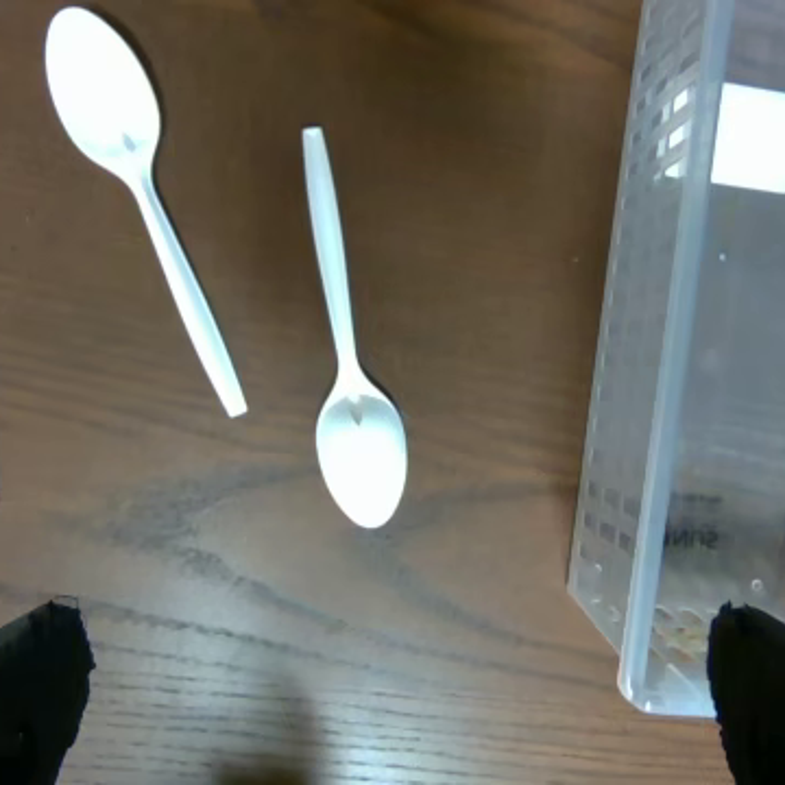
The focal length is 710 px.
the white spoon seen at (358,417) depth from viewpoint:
30.1 centimetres
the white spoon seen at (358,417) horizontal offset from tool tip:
Left by 1.4 centimetres
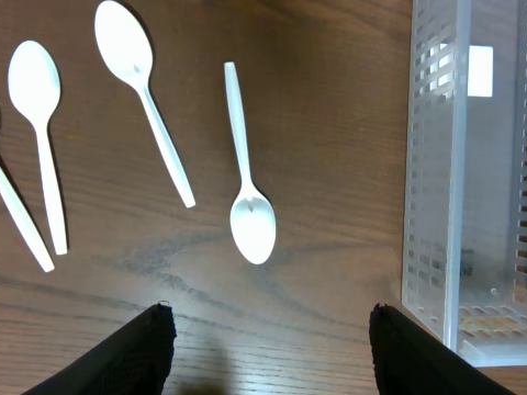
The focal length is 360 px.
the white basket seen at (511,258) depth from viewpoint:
32.4 centimetres
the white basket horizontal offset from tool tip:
Right by 22.3 centimetres
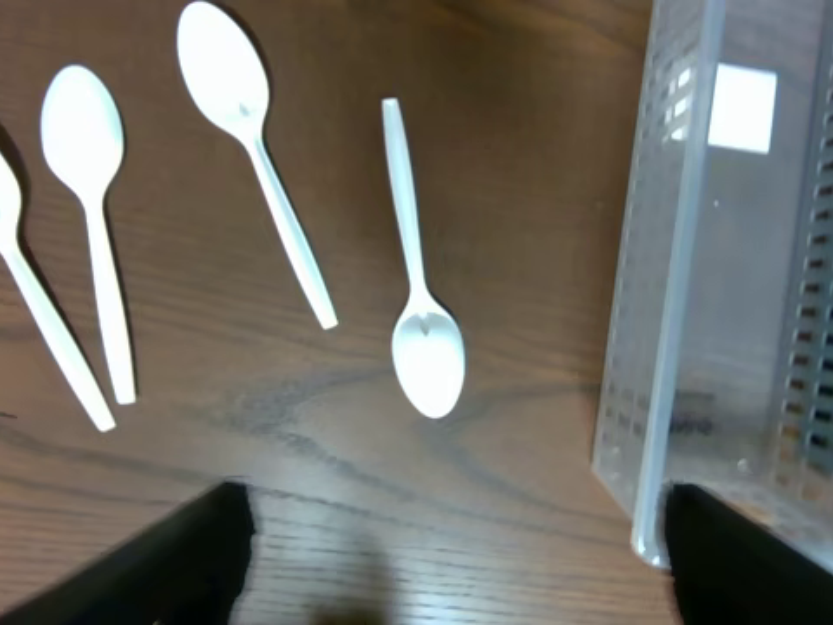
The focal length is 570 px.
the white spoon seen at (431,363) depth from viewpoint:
30.1 centimetres
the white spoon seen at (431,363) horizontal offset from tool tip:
Left by 1.1 centimetres
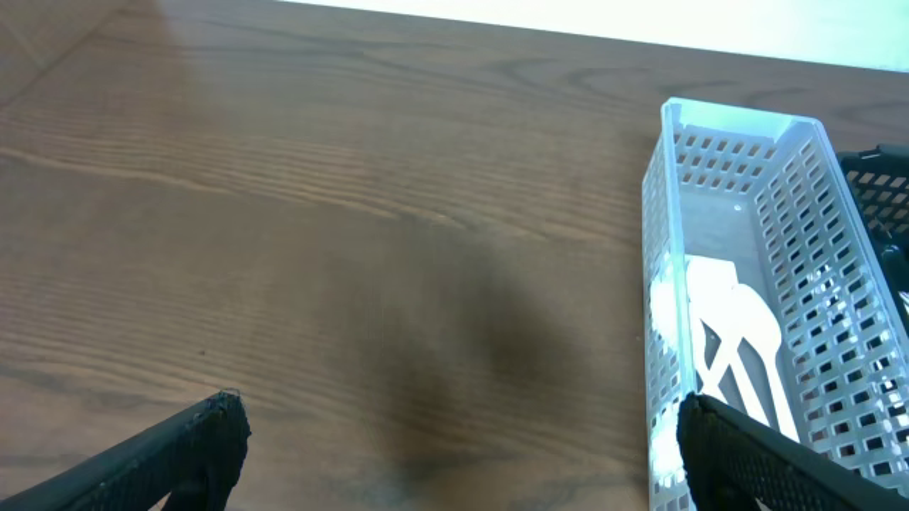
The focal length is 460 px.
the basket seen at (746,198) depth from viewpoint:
43.8 centimetres
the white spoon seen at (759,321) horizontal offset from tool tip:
Right by 24.2 centimetres
